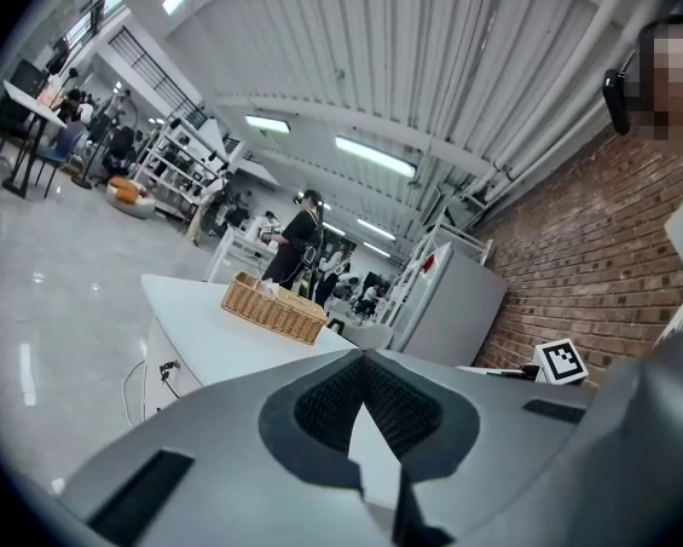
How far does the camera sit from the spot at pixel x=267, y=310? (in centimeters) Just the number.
51.2
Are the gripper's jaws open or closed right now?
Closed at the tips
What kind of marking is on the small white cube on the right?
It has a black square marker with a blocky white pattern inside, like a coded tag.
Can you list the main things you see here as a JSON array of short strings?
["gripper", "wicker basket", "white table", "people", "brick wall", "white cube with a black marker", "ceiling lights", "ceiling pipes", "shelving", "blue chair", "shiny floor"]
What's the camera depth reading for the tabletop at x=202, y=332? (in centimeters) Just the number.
34.1
